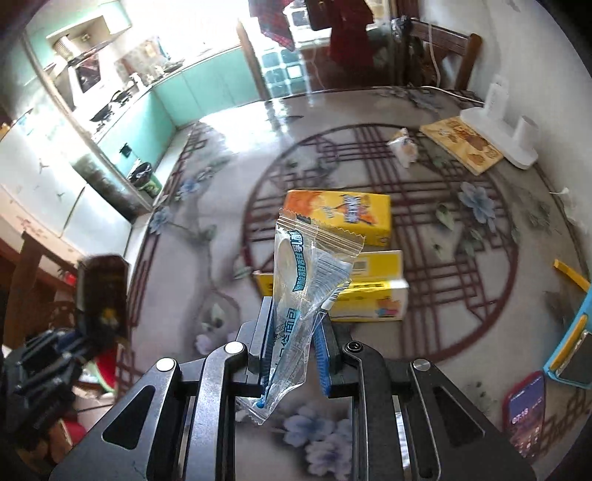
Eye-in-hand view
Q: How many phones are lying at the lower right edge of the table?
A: One phone
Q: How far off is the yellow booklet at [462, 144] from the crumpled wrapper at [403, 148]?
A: 16.1 centimeters.
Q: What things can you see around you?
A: I can see a clear and blue packet in my gripper, yellow boxes, a yellow booklet, a phone, a white device by the wall, wooden chairs and a kitchen with teal cabinets.
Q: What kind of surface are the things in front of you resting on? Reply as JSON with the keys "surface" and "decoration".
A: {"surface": "table", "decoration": "flowers and a lattice pattern"}
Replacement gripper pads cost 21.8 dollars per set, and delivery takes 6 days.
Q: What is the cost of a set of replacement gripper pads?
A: 21.8 dollars
